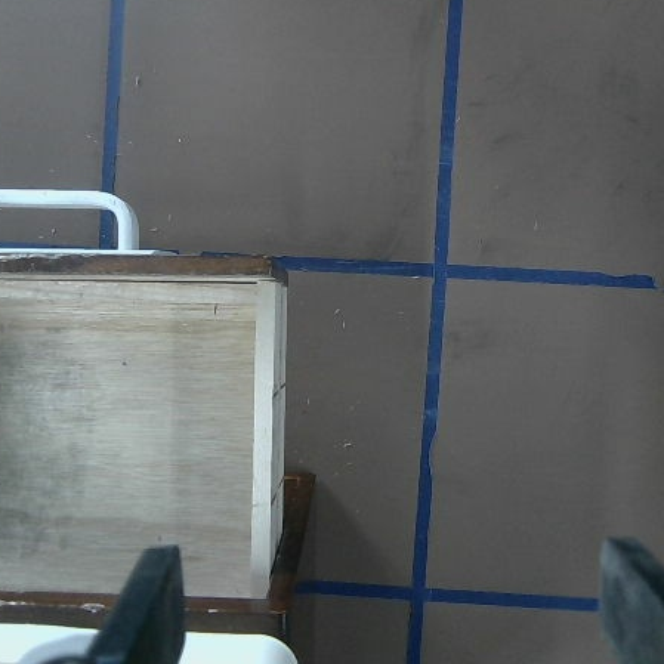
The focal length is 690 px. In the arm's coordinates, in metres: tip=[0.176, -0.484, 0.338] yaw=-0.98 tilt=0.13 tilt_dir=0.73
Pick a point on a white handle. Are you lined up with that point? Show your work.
White handle: at (77, 201)
Where the gripper would land: (365, 400)
Error right in the image: about -0.151 m
Error up in the image: about 0.123 m
Image right, in the arm's axes = (cos(yaw), sin(yaw)) = (cos(-0.98), sin(-0.98)) = (0.557, -0.830)
Image up, in the arm's axes = (-sin(yaw), cos(yaw)) = (0.830, 0.557)
Move = error right * image right + error up * image up = -0.151 * (0.557, -0.830) + 0.123 * (0.830, 0.557) = (0.018, 0.194) m
Target = tip + move = (0.176, -0.484) + (0.018, 0.194) = (0.194, -0.290) m
Length of the move = sqrt(0.018^2 + 0.194^2) = 0.195 m
Lined up (within 0.02 m)? 0.195 >= 0.02, so no
